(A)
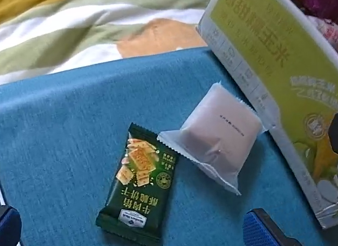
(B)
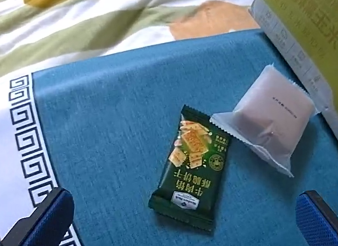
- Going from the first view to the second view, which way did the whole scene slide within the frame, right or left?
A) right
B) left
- A)
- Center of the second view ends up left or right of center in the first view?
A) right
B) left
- B)
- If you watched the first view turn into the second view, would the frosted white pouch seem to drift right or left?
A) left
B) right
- B)
